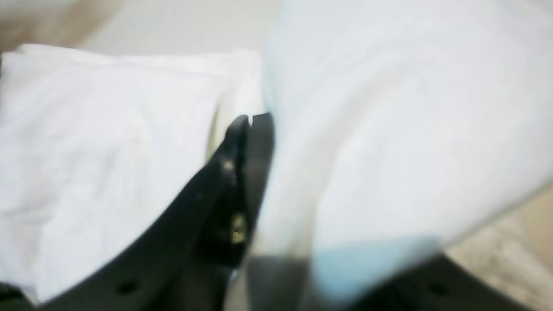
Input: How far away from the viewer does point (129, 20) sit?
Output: 0.307 meters
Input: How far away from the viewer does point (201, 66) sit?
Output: 0.274 meters
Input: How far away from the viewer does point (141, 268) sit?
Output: 0.064 meters
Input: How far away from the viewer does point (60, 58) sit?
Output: 0.313 meters
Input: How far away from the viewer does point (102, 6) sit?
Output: 0.320 meters
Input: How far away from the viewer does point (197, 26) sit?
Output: 0.285 meters
